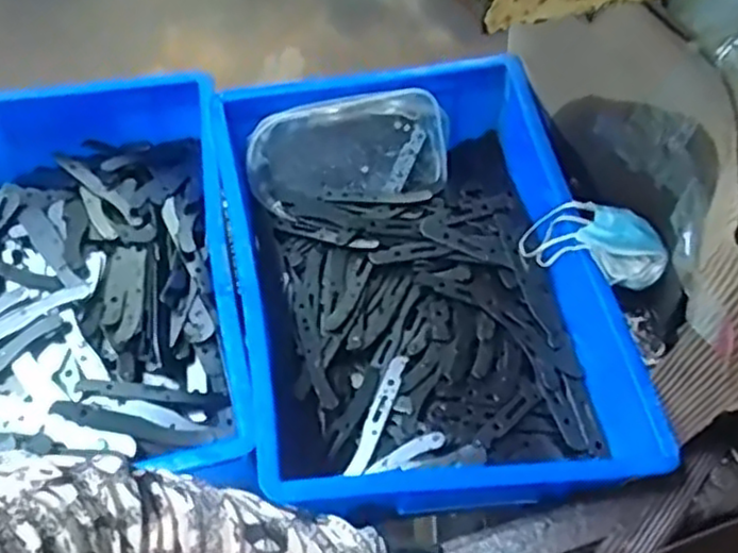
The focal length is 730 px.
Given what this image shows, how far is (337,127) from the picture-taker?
721mm

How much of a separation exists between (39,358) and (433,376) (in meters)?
0.328

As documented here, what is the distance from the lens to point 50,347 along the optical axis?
0.598m

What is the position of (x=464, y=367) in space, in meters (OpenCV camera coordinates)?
(0.083, 0.080, 0.642)

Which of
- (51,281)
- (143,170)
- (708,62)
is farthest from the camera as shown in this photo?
(143,170)

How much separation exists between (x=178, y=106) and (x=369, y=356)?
1.107 feet

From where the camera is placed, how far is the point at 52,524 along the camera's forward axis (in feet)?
0.773

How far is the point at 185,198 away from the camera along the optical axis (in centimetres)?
70.0

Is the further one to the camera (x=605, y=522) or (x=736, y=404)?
(x=605, y=522)

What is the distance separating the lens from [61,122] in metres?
0.731

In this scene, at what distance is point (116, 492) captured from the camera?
0.869 ft

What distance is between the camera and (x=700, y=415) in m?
0.525

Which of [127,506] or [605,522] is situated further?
[605,522]

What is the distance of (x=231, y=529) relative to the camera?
284 mm

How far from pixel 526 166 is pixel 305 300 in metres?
0.263

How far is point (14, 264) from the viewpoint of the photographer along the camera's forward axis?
640 millimetres

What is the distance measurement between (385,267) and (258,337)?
0.545 ft

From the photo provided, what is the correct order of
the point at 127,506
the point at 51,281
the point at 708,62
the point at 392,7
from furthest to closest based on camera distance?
the point at 392,7
the point at 51,281
the point at 708,62
the point at 127,506

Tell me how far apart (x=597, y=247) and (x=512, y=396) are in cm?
14.6

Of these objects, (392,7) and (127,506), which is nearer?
(127,506)

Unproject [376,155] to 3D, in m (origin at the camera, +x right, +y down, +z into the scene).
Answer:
(0.008, -0.120, 0.729)

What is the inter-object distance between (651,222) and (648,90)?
0.405ft

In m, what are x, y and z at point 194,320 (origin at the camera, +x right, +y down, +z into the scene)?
(-0.152, 0.038, 0.635)
